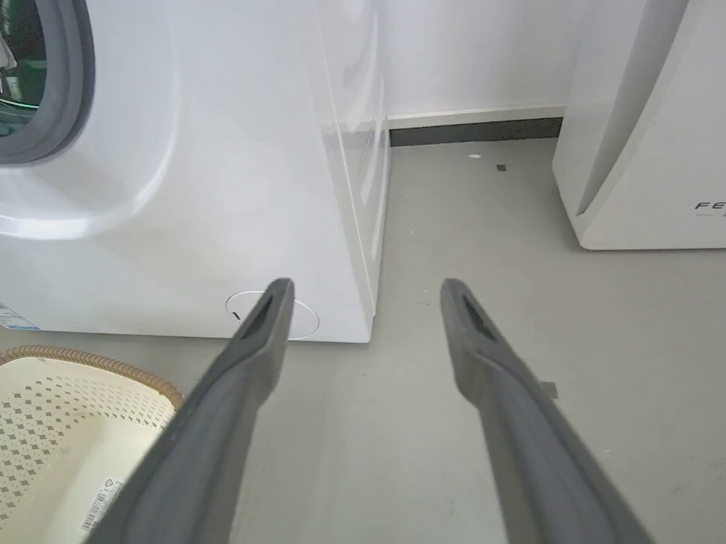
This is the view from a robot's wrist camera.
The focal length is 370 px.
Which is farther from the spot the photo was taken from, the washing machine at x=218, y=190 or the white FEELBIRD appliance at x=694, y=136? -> the white FEELBIRD appliance
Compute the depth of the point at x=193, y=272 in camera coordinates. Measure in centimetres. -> 39.8 centimetres
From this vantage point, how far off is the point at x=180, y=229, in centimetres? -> 34.6 centimetres
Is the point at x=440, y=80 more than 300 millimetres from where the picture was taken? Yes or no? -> yes
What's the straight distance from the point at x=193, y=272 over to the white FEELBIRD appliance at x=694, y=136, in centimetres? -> 55.5 centimetres
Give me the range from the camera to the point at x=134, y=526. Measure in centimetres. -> 5.2 centimetres
